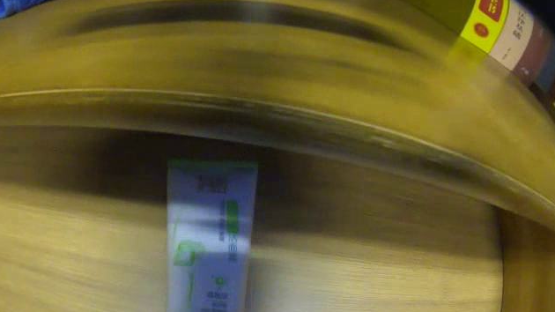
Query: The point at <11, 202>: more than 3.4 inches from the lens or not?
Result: Yes.
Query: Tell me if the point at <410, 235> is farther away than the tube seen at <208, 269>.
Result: Yes.
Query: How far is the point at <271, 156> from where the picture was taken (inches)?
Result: Around 6.8 inches.
